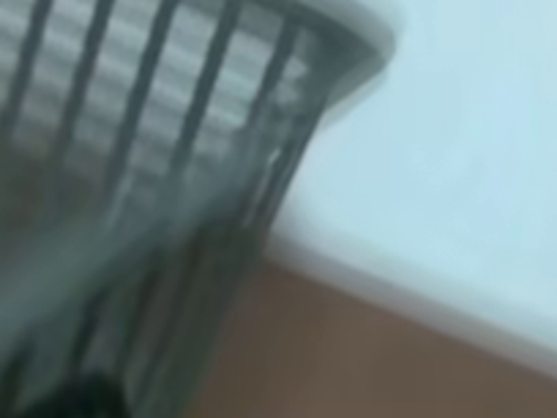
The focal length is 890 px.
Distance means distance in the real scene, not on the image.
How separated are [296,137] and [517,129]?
34.9 centimetres

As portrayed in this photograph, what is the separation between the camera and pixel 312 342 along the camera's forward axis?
2.241ft

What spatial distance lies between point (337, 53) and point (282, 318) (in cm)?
29.4

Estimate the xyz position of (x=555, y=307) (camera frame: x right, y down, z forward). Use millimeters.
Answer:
(237, 86, 744)

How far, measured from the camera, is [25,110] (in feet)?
1.831

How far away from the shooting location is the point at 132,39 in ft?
1.701

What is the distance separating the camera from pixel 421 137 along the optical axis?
0.721 meters

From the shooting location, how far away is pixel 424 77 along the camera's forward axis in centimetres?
70.0

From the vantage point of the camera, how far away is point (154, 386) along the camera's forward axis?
432 millimetres

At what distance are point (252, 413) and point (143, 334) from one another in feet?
0.838

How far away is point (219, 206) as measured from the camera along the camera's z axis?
362 mm

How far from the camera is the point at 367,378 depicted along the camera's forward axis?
664 millimetres

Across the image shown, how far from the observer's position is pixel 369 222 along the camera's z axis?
769mm

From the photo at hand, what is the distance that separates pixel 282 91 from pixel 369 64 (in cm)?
7.5

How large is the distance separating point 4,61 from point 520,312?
1.484ft

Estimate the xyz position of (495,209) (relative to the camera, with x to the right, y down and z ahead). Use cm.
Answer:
(18.0, 0.1, 72.5)

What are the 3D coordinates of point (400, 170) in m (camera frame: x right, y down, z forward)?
(0.102, -0.031, 0.739)

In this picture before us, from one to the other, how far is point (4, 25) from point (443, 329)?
40.7 centimetres
